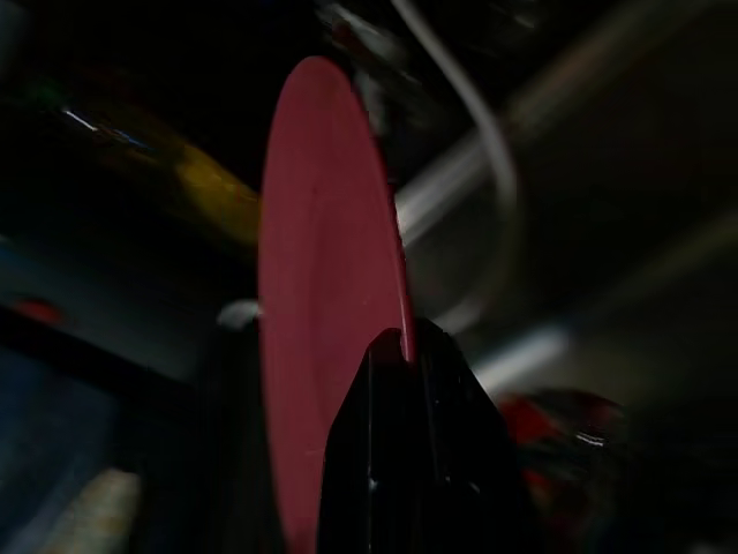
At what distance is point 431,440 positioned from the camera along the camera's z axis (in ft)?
0.231

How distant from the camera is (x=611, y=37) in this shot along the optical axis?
0.330 metres

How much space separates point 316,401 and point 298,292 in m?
0.052

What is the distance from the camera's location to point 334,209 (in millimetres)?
180

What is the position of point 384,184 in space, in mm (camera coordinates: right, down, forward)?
(3, -19, 105)

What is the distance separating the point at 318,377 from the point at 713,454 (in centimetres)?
29.5

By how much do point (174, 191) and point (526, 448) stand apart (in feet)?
1.258

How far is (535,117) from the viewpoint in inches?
13.98

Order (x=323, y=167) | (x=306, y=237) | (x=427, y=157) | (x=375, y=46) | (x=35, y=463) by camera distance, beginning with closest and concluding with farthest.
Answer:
(x=323, y=167) → (x=306, y=237) → (x=375, y=46) → (x=427, y=157) → (x=35, y=463)

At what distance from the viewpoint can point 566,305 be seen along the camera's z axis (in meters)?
0.424

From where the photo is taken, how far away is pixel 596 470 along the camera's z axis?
33.1 centimetres

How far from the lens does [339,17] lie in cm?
33.9

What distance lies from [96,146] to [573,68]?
39.3 centimetres

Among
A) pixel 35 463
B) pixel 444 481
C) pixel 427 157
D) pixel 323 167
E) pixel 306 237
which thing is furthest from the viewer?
pixel 35 463

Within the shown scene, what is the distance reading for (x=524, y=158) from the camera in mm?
368

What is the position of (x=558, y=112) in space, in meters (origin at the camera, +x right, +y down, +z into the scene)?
(0.141, -0.116, 0.351)

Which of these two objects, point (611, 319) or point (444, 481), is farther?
point (611, 319)

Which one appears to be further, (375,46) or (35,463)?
(35,463)

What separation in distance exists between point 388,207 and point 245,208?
0.374 metres

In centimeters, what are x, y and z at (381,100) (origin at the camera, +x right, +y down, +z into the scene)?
(0.9, -13.3, 37.5)

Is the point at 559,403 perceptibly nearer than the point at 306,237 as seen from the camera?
No

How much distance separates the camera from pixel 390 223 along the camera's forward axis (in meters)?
0.099

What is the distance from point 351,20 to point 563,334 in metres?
0.323
